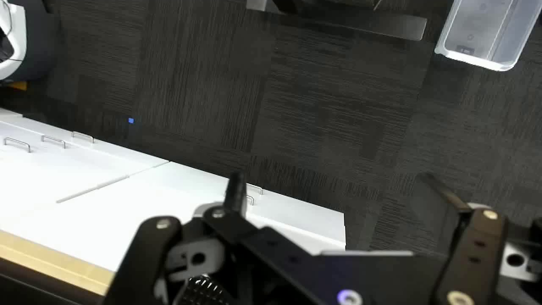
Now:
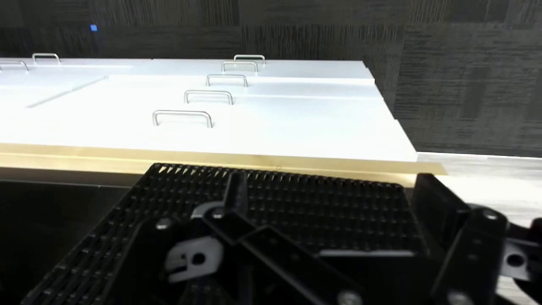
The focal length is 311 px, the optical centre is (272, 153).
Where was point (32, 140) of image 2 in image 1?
[55, 246]
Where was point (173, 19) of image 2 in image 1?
[198, 133]
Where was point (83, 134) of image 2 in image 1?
[97, 249]
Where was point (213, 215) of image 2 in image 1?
on the gripper
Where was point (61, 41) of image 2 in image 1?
[99, 122]
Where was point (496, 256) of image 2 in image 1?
on the gripper
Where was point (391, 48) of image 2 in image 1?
[371, 207]
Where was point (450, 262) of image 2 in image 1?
on the gripper
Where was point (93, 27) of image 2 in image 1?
[130, 120]
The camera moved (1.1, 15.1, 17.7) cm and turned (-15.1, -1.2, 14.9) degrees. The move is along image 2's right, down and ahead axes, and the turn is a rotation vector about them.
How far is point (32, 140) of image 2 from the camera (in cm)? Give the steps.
Same point in image 1: (55, 246)
Lens distortion: small
Without the rotation = (55, 246) rotated by (15.1, 1.2, -14.9) degrees = (96, 209)
Shift in y = 209 - 140 = 69 px
Pixels from centre = 209 - 153 = 56 px
Depth = (focal length × move down - pixels from centre × move ahead) / shift = (311 × 15.1 - 56 × 17.7) / 69 = (4696.1 - 991.2) / 69 = 3704.9 / 69 = 53.7 cm
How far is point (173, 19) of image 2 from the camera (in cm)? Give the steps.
Same point in image 1: (198, 133)
Lens distortion: small
Without the rotation = (198, 133) rotated by (15.1, 1.2, -14.9) degrees = (188, 69)
Shift in y = 69 - 19 = 50 px
Pixels from centre = 69 - 153 = -84 px
Depth = (focal length × move down - pixels from centre × move ahead) / shift = (311 × 15.1 - (-84) × 17.7) / 50 = (4696.1 - (-1486.8)) / 50 = 6182.9 / 50 = 123.7 cm
